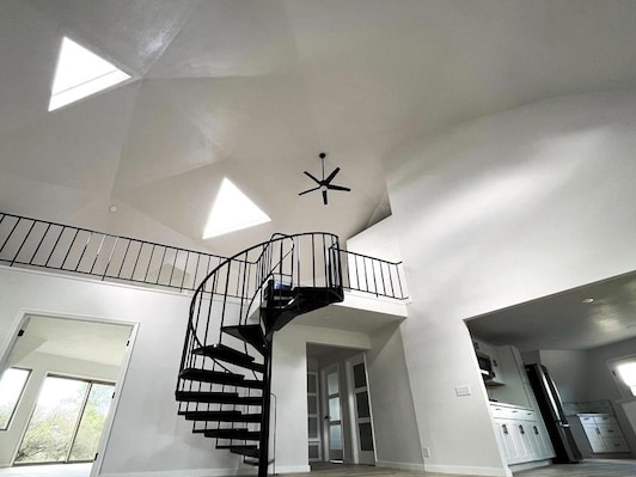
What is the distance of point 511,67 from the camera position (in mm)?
4519

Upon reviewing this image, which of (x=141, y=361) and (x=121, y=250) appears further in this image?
(x=121, y=250)

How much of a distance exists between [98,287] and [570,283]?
19.5 feet

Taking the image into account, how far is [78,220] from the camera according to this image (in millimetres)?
5589

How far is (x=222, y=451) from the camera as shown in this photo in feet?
13.0

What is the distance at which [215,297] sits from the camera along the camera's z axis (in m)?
4.89

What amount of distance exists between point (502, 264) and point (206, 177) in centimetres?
545

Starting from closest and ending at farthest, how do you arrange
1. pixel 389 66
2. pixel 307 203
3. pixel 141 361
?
pixel 141 361 → pixel 389 66 → pixel 307 203

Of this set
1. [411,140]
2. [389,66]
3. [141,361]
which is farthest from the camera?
[411,140]

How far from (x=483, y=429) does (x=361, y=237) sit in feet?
15.7

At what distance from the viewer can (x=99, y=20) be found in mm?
3777

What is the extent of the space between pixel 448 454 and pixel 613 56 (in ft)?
17.2

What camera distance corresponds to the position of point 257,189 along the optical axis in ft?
22.5

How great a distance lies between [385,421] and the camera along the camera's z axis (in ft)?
16.6

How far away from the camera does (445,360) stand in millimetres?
4402

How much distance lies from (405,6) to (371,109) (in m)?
1.69

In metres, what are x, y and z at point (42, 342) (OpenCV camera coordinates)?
(-5.72, 2.17, 5.99)

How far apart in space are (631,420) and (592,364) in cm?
377

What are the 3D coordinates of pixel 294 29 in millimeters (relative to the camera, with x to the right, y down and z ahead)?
(-348, -2969, 4552)

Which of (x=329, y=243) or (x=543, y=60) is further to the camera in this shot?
(x=329, y=243)

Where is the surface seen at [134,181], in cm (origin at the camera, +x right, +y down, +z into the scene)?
(-347, -106, 570)

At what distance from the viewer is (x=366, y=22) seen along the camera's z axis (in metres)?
4.49
